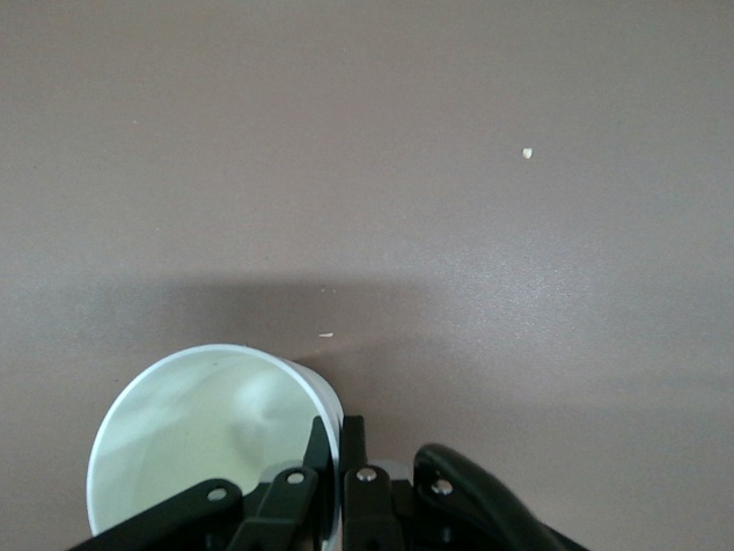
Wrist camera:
### How far away does point (366, 42) sit from the point where this was shot?
21.6cm.

### How far away does point (85, 402) sit from the point where this was shot?
21.4cm.

### How far away does point (662, 164) sit from the point where this was shot?
20.4cm.

### How far away does point (412, 343) sit from the point where this was shot?
20.6cm.

### How far away does point (655, 45) sit from the point where this was shot?
20.7cm.

### How far away does point (214, 450) sit from the point where this was shot?
19.3cm.

